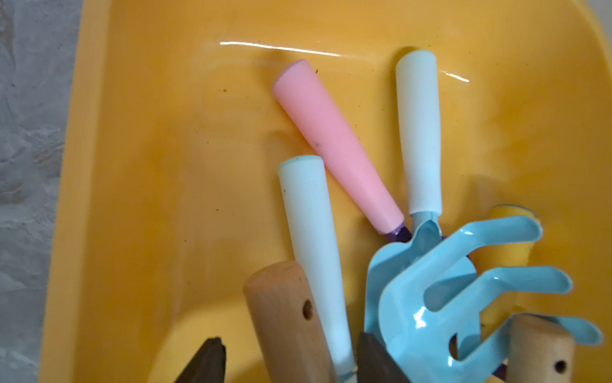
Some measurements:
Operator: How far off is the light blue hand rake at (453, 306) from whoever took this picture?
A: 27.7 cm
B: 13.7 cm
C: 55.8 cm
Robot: B
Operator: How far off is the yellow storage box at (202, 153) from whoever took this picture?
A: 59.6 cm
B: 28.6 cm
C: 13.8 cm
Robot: C
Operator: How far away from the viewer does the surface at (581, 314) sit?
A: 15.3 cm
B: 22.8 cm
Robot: A
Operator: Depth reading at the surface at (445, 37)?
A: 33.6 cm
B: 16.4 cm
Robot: B
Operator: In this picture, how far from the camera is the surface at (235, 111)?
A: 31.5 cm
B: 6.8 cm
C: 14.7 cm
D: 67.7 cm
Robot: C
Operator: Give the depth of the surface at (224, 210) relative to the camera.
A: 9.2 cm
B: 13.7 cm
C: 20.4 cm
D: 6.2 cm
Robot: B
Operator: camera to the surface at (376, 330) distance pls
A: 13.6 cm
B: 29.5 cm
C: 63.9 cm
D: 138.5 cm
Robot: A
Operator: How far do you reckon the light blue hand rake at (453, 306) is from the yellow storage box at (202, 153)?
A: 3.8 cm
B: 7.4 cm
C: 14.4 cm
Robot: C
